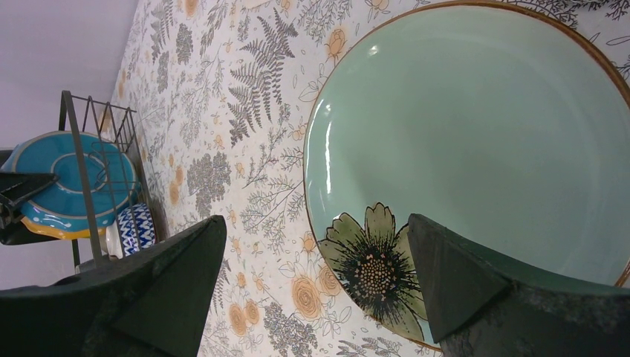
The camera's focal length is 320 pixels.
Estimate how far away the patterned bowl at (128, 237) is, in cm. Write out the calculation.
Real size ~ 8.8 cm
Edges: (106, 240), (152, 221)
Size in pixels = sqrt((152 - 106)**2 + (240 - 221)**2) = 50 px
Depth = focal length * real size / size in pixels = 320 * 8.8 / 50 = 56.3 cm
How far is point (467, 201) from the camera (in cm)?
19.2
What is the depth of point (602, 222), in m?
0.149
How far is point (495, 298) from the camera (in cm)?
7.6
